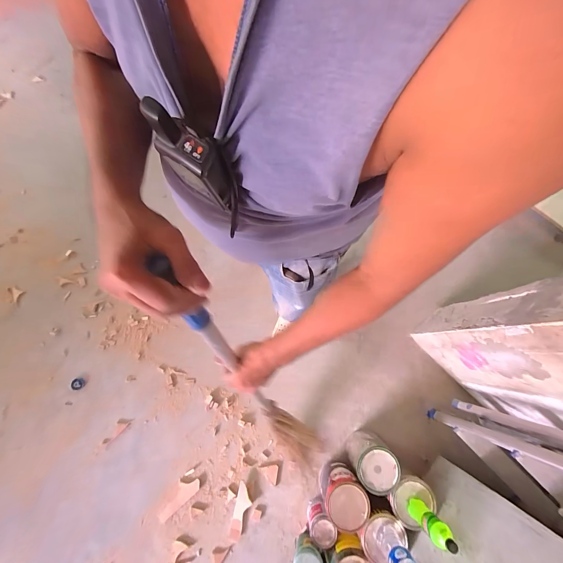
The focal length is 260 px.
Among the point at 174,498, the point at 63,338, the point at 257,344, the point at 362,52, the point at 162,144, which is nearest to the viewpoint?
the point at 362,52

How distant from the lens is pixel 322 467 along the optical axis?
1.157m

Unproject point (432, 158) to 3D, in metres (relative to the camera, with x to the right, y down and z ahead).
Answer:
(0.090, -0.073, 0.157)

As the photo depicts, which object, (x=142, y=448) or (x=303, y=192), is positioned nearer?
(x=303, y=192)

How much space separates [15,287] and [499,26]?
189.5cm

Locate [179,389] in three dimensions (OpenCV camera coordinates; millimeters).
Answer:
(-472, 502, 1226)

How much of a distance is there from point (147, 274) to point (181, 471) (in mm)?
1269

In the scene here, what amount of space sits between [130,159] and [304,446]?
126.2 centimetres

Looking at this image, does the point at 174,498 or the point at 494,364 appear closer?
the point at 494,364

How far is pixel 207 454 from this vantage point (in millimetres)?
1166

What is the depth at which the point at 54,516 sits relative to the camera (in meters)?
1.059

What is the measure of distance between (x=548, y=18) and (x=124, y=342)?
1507 millimetres

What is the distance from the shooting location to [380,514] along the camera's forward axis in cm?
97.2

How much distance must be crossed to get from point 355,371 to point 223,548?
89.4cm

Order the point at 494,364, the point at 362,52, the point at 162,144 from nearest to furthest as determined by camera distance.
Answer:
the point at 362,52
the point at 162,144
the point at 494,364

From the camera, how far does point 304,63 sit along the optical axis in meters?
0.141

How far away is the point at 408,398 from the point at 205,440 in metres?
0.961

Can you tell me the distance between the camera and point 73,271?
1364mm

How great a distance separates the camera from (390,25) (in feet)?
0.371

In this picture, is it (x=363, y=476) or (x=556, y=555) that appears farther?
(x=363, y=476)

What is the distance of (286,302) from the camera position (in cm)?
73.5

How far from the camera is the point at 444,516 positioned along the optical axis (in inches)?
36.62

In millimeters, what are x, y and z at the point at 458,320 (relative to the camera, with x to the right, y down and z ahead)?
(676, 148, 1011)
